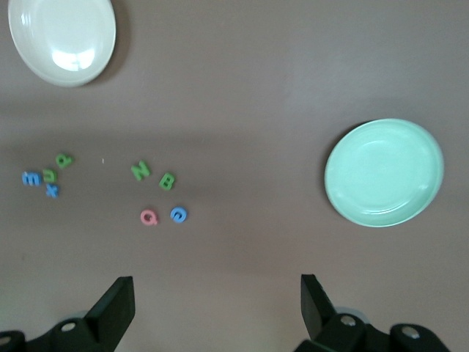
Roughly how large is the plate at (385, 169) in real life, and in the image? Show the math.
True span ≈ 20.1 cm
Opposite edges: (324, 181), (443, 164)
Apparent span = √((443 − 324)² + (181 − 164)²) = 120 px
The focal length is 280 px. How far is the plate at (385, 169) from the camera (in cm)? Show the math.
Distance = focal length × true span / apparent span = 280 × 20.1 / 120 = 46.9 cm
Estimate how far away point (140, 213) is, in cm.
59.6
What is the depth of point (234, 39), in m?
0.50
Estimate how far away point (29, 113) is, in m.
0.57
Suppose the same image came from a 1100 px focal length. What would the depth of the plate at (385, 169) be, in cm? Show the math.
Distance = focal length × true span / apparent span = 1100 × 20.1 / 120 = 184.2 cm
